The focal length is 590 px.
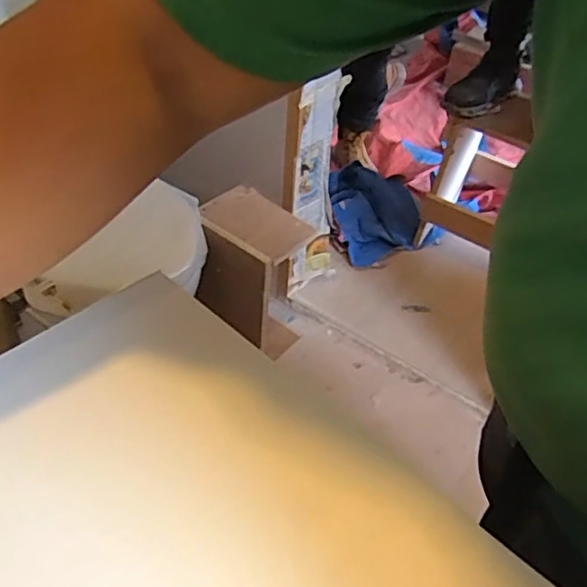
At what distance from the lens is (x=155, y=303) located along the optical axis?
379 millimetres

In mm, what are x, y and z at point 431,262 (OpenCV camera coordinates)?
(414, -94, 1783)

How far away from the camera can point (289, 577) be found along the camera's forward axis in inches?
10.53

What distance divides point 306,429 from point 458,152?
1.388m

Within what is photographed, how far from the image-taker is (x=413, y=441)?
1395 millimetres

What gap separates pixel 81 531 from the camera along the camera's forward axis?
0.279m

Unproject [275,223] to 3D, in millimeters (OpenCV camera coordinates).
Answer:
(-38, -153, 1287)

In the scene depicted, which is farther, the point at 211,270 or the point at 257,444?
the point at 211,270

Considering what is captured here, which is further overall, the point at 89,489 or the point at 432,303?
the point at 432,303

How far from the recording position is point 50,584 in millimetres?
260

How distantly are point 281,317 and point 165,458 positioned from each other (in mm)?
1313

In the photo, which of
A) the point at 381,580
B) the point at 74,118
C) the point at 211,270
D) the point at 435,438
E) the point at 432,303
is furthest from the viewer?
the point at 432,303

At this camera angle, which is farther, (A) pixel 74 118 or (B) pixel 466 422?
(B) pixel 466 422

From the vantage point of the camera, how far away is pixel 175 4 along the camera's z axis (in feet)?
0.757

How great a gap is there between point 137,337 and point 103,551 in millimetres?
122

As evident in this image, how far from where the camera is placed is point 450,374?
150.6 centimetres

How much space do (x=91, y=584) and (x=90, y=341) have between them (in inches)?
5.34

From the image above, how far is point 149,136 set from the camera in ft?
0.854

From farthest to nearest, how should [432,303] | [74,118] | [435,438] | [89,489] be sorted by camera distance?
[432,303] → [435,438] → [89,489] → [74,118]

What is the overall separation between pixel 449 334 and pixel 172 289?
130.7 centimetres

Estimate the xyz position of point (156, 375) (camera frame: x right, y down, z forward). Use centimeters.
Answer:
(-7.8, 4.7, 33.8)

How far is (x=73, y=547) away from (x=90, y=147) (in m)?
0.181

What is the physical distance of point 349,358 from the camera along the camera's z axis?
1548 millimetres
